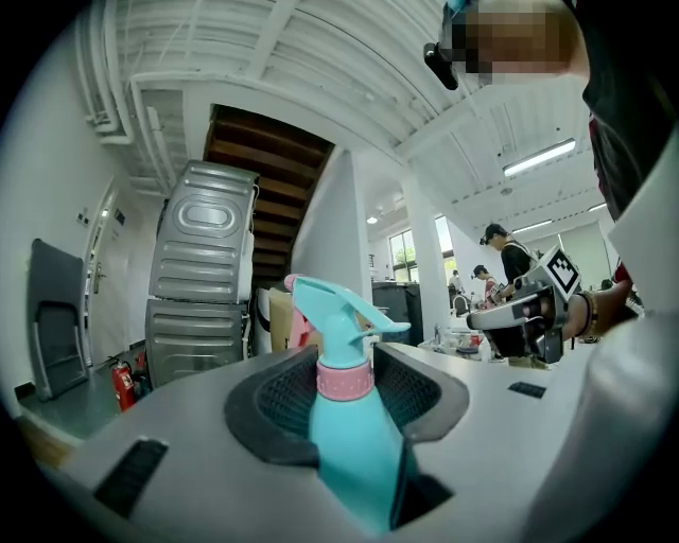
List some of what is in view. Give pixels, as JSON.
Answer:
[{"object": "spray bottle", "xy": [349, 447]}]

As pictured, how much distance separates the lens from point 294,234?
2289 millimetres

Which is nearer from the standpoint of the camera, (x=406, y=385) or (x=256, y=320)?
(x=406, y=385)

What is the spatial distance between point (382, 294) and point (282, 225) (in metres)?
1.668

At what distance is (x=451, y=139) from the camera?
1.469 m

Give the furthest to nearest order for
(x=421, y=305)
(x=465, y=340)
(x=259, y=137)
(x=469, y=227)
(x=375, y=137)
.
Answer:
1. (x=469, y=227)
2. (x=421, y=305)
3. (x=375, y=137)
4. (x=259, y=137)
5. (x=465, y=340)

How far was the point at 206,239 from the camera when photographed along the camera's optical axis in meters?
0.712

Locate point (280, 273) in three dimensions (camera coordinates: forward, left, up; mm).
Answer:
(2757, 1080, -68)

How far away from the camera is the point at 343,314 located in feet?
0.304

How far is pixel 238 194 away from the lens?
2.780 feet

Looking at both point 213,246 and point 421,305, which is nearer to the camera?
point 213,246

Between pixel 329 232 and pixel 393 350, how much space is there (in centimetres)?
171.9

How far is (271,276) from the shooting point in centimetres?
267.0

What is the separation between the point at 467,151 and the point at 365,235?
2.092 meters

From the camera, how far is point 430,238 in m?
1.657

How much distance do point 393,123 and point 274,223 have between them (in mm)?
1973

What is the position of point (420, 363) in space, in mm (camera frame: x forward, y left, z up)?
(63, -36, -43)

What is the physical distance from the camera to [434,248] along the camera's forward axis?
160.7 cm
